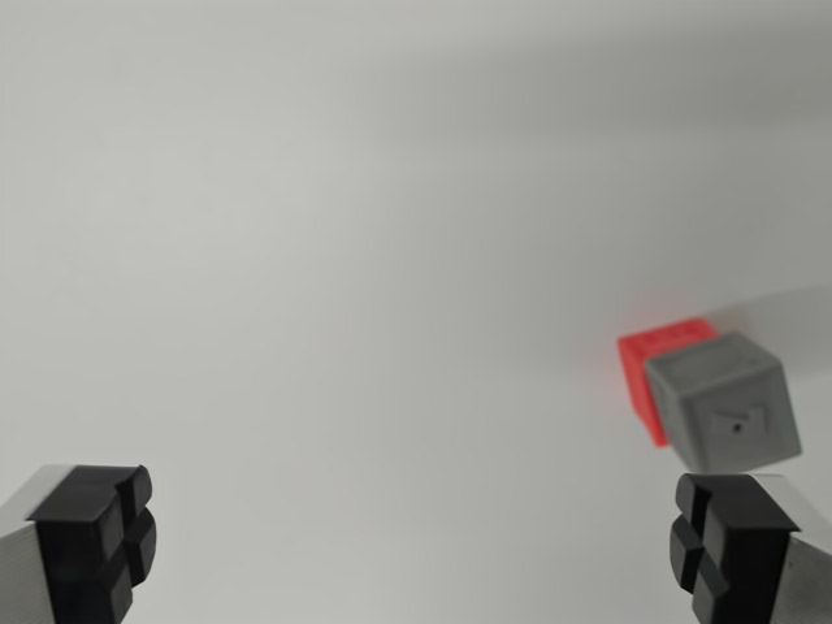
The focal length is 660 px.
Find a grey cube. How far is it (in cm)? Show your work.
Pixel: (720, 390)
Edge pixels: (663, 425), (786, 386)
Size in the image = sqrt((786 - 663)^2 + (425 - 386)^2) = 129 px
Physical size ≈ 6.7 cm
Distance = focal length * physical size / size in the image = 660 * 6.7 / 129 = 34.3 cm
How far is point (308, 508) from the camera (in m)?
0.48
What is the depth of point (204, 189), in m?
0.42
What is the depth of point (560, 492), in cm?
47.4
